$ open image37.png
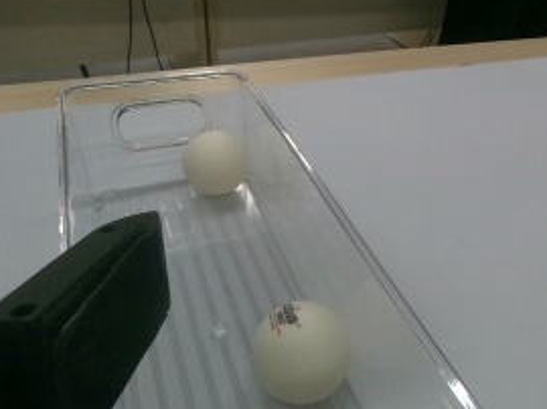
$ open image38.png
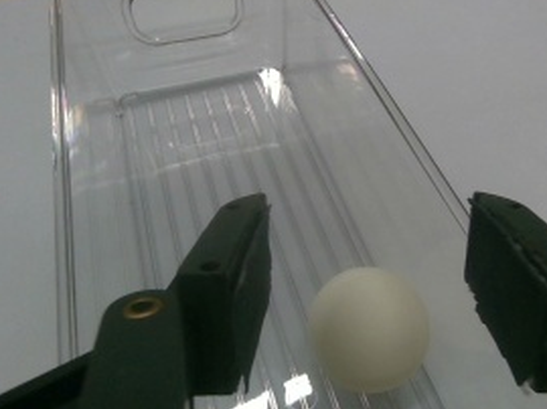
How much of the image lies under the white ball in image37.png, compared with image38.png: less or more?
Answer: More.
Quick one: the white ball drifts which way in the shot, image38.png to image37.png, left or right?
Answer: Left.
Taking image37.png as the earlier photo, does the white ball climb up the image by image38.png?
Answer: No.
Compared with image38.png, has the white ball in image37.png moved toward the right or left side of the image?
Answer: Left.
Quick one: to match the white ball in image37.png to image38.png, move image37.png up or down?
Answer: Down.
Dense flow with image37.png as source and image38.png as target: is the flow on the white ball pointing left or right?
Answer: Right.
